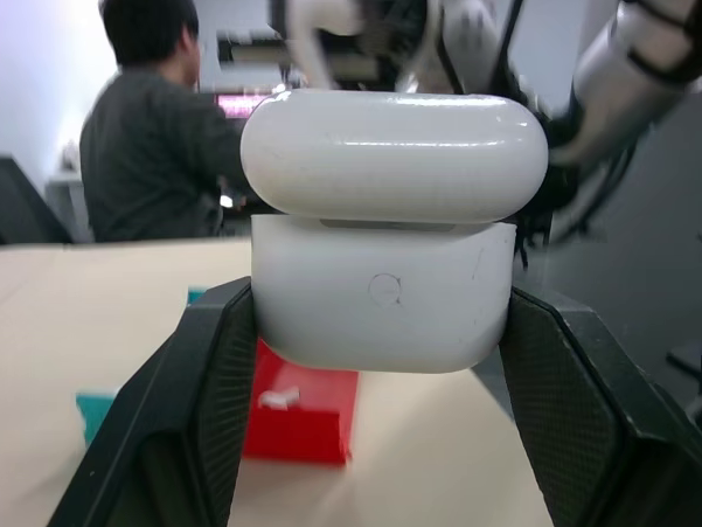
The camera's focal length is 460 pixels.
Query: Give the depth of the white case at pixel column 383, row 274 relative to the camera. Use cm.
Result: 8.4 cm
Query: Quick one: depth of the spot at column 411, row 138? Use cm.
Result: 7.6 cm
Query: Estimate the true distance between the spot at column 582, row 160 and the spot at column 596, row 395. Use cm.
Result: 33.0 cm
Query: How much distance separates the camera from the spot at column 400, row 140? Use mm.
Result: 76 mm
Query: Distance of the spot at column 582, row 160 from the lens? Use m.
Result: 0.345 m
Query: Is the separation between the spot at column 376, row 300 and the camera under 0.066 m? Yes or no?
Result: No
